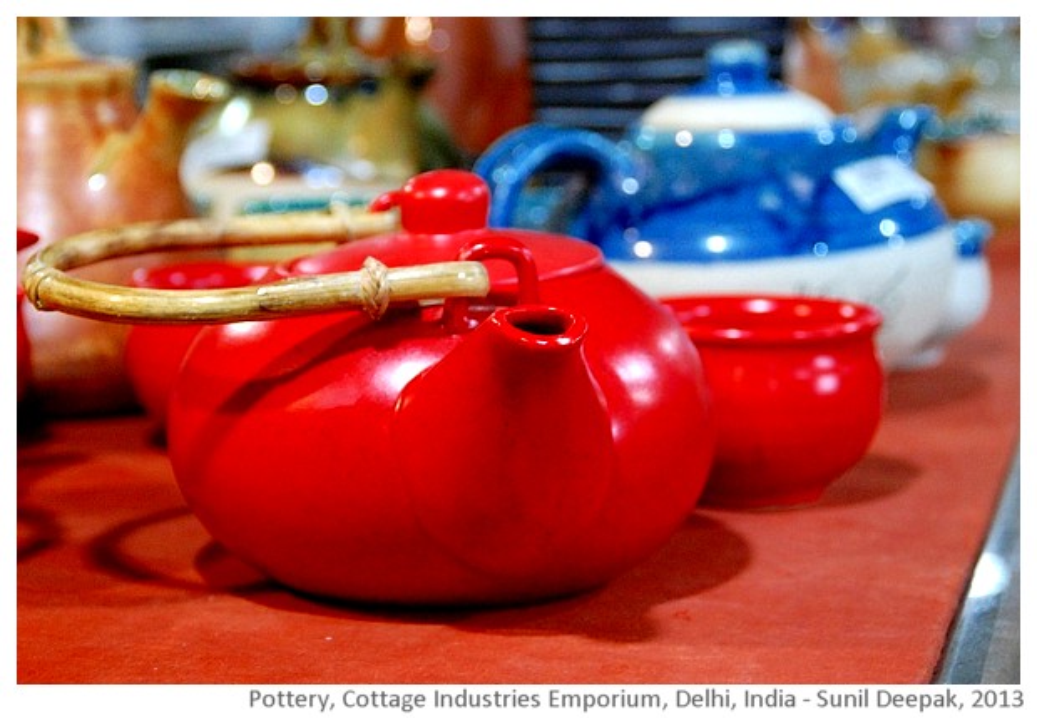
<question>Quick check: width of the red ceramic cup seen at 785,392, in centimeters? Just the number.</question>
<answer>7.2</answer>
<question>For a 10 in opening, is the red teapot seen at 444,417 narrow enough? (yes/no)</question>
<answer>Yes</answer>
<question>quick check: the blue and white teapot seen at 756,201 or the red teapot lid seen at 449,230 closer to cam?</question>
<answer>red teapot lid</answer>
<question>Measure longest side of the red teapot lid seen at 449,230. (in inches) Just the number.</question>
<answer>3.8</answer>
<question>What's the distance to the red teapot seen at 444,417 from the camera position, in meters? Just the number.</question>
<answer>0.704</answer>
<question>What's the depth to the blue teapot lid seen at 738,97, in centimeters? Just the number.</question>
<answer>99.4</answer>
